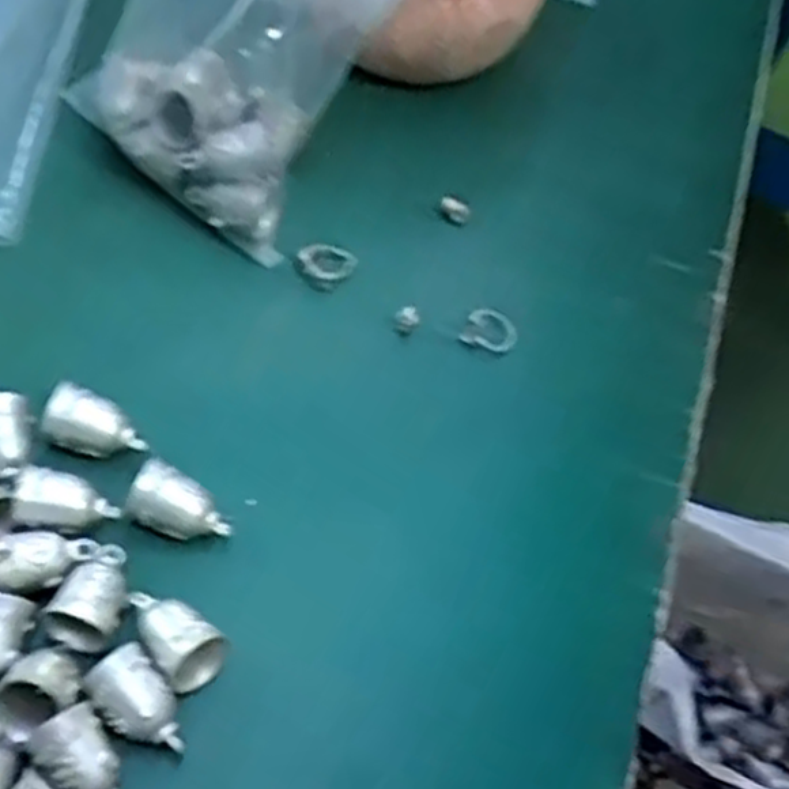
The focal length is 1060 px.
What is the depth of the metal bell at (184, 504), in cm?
38.7
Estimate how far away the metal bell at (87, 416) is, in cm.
40.3
